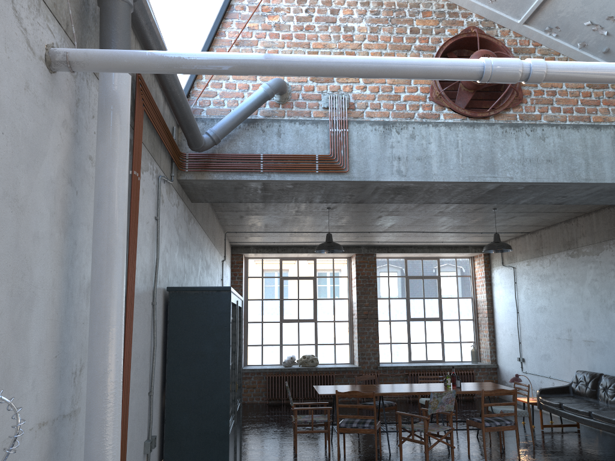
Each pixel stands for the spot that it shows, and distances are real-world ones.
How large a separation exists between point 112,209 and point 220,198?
3.92 metres

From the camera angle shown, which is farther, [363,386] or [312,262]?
[312,262]

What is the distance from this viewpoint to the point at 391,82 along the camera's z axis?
5.90 metres

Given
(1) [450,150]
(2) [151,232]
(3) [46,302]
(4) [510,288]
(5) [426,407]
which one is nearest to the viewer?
(3) [46,302]

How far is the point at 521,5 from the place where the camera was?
5.73 metres

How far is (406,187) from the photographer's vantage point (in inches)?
232

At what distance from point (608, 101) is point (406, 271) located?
9.08m

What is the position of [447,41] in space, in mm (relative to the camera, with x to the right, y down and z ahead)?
(1575, -2121, 5981)

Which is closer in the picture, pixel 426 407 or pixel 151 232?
pixel 151 232

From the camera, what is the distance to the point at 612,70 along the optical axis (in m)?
2.42

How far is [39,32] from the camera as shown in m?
2.17

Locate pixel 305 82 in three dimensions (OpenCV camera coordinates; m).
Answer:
(-0.02, -1.62, 5.83)

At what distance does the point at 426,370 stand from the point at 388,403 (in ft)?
14.5

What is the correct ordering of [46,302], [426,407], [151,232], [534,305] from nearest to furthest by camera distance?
[46,302]
[151,232]
[426,407]
[534,305]

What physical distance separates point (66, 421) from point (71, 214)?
96cm

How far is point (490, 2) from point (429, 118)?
57.5 inches

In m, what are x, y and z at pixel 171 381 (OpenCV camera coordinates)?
(-1.17, 1.30, 4.59)

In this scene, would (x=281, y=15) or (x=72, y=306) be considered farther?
(x=281, y=15)

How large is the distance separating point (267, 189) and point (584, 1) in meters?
3.74

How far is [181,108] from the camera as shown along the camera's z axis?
4248mm

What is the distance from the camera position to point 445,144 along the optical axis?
18.7 ft

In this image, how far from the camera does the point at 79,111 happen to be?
263 centimetres

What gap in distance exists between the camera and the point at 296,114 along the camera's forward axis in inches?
227
